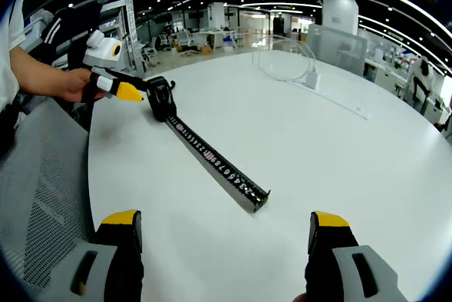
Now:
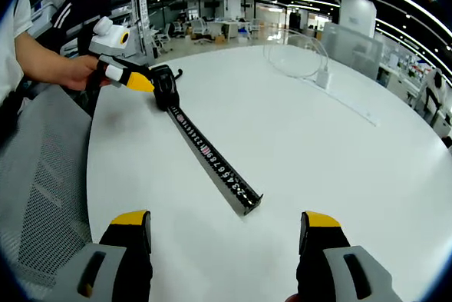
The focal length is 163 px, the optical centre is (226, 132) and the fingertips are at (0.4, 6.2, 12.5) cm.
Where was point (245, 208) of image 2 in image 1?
[255, 205]
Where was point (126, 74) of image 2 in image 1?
[115, 85]
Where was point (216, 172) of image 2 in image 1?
[222, 175]
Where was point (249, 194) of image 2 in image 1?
[257, 192]
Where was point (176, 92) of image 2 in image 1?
[173, 102]
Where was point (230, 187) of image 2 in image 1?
[237, 187]
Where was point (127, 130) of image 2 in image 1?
[127, 141]
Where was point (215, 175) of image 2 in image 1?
[221, 178]
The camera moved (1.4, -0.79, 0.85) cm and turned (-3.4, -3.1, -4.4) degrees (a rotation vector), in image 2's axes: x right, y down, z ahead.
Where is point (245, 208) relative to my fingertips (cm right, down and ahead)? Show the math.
Same point in image 1: (255, 205)
Lens distortion: small
Without the rotation = (255, 205) rotated by (3.4, 3.1, 4.4) degrees = (258, 197)
Parallax in x = 258 − 245 = 13 px
Pixels from centre = 258 − 226 = 32 px
Depth = (focal length × move right − pixels from centre × move ahead) ÷ parallax = (163 × 1.4 − 32 × 0.85) ÷ 13 = (228.2 − 27.2) ÷ 13 = 201 ÷ 13 = 15.5 cm
Right of the camera ≈ 2.0 cm
Down from the camera ≈ 7.9 cm
From the fingertips = (right, down, depth) − fingertips = (2.0, 7.9, 15.5) − (0.4, 6.2, 12.5) = (1.6, 1.7, 3.0) cm
Would the fingertips close on that exact spot? no
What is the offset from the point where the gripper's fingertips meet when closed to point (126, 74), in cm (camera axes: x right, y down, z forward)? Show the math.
Same point in image 1: (115, 85)
Lens distortion: too large to triangulate
Depth by eye ≈ 20.7 cm
Right of the camera ≈ -15.7 cm
Down from the camera ≈ -9.0 cm
From the fingertips = (right, down, depth) − fingertips = (-15.7, -9.0, 20.7) − (0.4, 6.2, 12.5) = (-16.1, -15.2, 8.2) cm
Would the fingertips close on that exact spot? no
